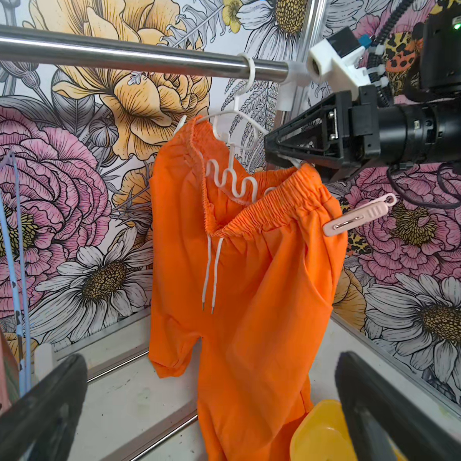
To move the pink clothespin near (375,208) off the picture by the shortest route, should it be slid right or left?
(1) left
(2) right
(2) right
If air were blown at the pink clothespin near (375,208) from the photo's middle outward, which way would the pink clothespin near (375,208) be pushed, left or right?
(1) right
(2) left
(1) right
